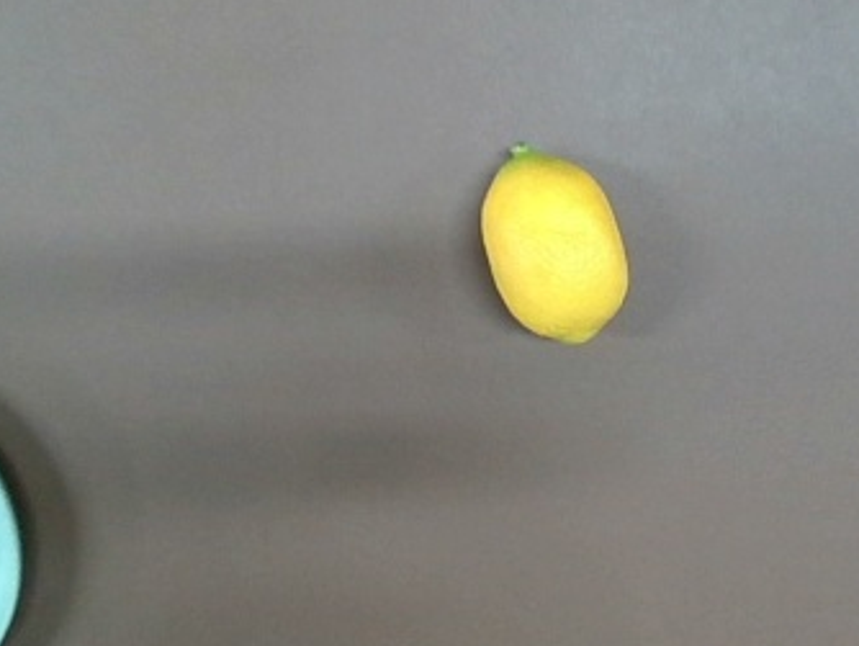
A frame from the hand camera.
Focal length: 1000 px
Teleop here, how wide is the lemon so I can set the jaws (centimeters)? Digits only. 5.9
Sanity check: how long is the lemon really (centimeters)? Digits only. 9.6
So how far away from us is the lemon in this picture (centimeters)? Digits only. 43.3
